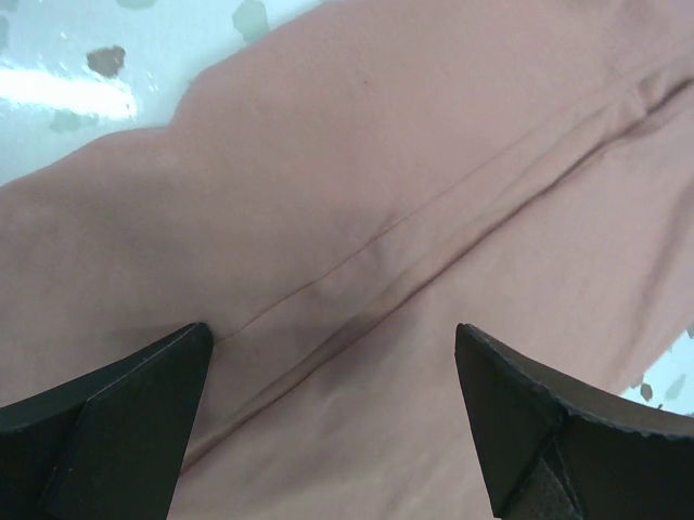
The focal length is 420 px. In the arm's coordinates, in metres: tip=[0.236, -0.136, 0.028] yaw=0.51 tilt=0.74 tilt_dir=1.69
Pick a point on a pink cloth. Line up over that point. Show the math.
Pink cloth: pixel (401, 170)
Going straight down, the gripper lands at: (325, 328)
Offset right in the picture ~ 0.031 m
Offset up in the picture ~ 0.057 m
Picture right, in the arm's axes = (cos(yaw), sin(yaw)) = (cos(0.51), sin(0.51)) = (0.873, 0.488)
Picture up, in the arm's axes = (-sin(yaw), cos(yaw)) = (-0.488, 0.873)
Move = offset right * picture right + offset up * picture up = 0.031 * (0.873, 0.488) + 0.057 * (-0.488, 0.873) = (-0.001, 0.065) m
Goal = tip + move = (0.236, -0.136) + (-0.001, 0.065) = (0.235, -0.071) m
Length of the move = sqrt((-0.001)**2 + 0.065**2) = 0.065 m
Already lined up (within 0.02 m)? 0.065 >= 0.02, so no
